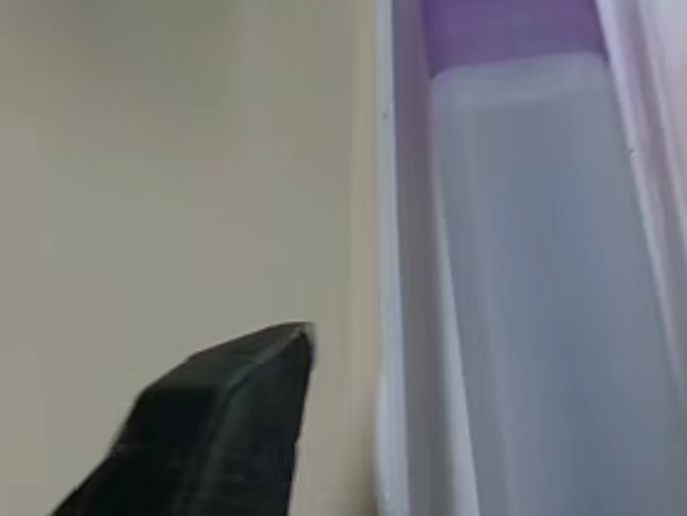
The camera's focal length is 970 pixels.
Point column 285, row 187 lies at roughly 16 cm from the camera.
As for point column 263, row 156 and point column 464, row 374, the farther away is point column 263, row 156.
Taking point column 644, row 273 as the reference, point column 310, row 288 is farther away by 3 cm.
Between point column 685, row 433 and point column 266, row 97, the one that lies farther from the camera is point column 266, row 97.
Point column 464, row 374 and point column 644, row 273 sit about 3 cm from each other.
